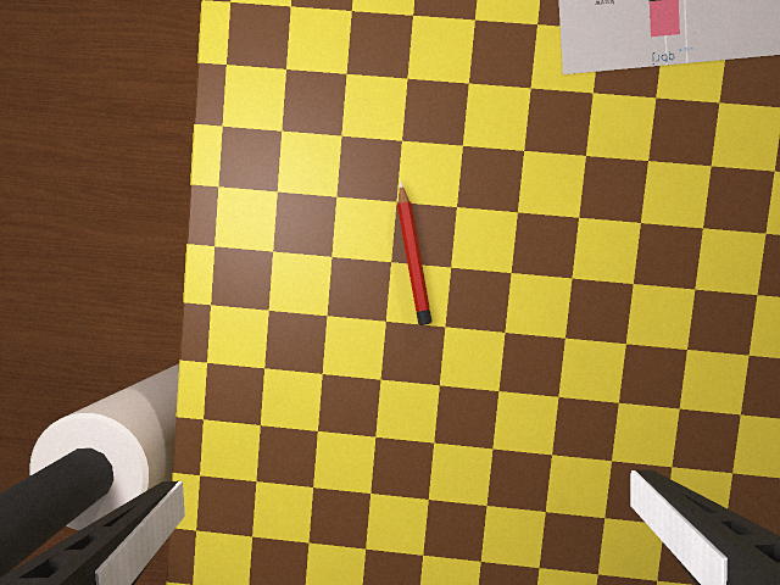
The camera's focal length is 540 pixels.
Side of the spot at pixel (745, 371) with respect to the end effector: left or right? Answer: That's right.
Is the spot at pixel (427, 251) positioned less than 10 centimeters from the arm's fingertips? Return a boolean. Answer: false
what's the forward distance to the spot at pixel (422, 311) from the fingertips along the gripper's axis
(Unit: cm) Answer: Roughly 26.1 centimeters ahead of the tips.
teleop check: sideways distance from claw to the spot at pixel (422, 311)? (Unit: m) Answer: My estimate is 0.015 meters right.
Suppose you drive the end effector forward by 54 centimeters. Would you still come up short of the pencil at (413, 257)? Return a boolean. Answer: false
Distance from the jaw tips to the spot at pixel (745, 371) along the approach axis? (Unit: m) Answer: I'd say 0.264 meters.
